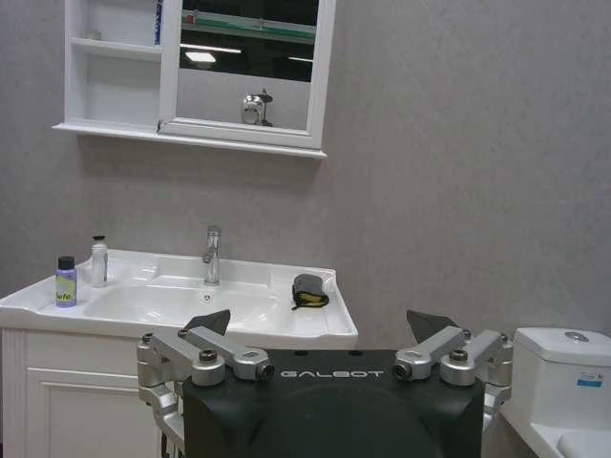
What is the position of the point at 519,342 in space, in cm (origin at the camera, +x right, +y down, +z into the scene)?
(72.8, 36.9, 121.9)

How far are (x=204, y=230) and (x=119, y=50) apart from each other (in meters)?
0.587

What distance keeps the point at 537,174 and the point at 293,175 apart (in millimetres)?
817

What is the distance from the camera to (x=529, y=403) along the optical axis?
1.194 m

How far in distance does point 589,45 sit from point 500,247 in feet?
2.270

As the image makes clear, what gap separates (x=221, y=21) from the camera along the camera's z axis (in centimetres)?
105.1

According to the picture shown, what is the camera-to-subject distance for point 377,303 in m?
1.297

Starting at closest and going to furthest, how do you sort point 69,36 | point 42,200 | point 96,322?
point 96,322, point 69,36, point 42,200

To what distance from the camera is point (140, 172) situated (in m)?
1.195

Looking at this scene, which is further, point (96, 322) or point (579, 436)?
point (579, 436)

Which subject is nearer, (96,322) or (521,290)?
(96,322)

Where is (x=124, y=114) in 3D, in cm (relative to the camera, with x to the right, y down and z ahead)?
(-55.7, -37.2, 116.6)

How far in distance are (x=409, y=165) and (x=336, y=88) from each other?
1.123 feet

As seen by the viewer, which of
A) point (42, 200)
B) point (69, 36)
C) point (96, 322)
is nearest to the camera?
point (96, 322)

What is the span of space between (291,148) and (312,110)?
0.125 meters

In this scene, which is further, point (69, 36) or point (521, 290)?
point (521, 290)

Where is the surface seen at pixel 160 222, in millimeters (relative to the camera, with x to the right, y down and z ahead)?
(-462, -28, 1225)

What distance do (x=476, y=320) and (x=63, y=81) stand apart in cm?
158.5

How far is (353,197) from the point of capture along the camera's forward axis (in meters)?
1.232

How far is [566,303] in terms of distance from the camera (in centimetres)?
129.9

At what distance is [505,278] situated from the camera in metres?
1.283

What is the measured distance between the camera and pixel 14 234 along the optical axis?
1216mm

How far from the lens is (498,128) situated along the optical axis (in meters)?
1.201
